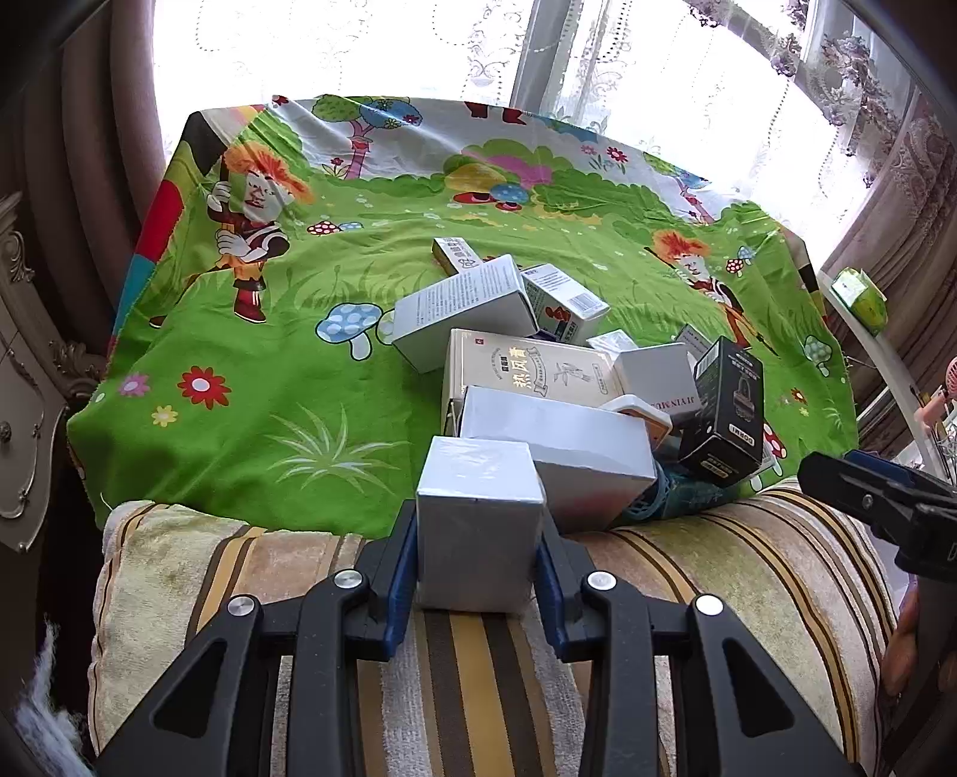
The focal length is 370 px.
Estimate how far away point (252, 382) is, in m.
0.20
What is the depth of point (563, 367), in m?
0.19
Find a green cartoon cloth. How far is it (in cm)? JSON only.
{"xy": [257, 395], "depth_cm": 19.3}
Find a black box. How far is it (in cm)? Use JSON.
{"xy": [722, 446], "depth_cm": 15.6}
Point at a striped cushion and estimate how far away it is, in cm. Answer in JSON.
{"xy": [473, 694], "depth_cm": 8.0}
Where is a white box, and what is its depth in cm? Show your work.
Position in the image: (479, 500)
Opposite edges: (417, 521), (541, 530)
Apparent size = sqrt((541 - 417)^2 + (530 - 521)^2) = 124 px
Real size ≈ 3.2 cm
Depth = focal length * real size / apparent size = 370 * 3.2 / 124 = 9.5 cm
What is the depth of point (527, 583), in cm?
10.0
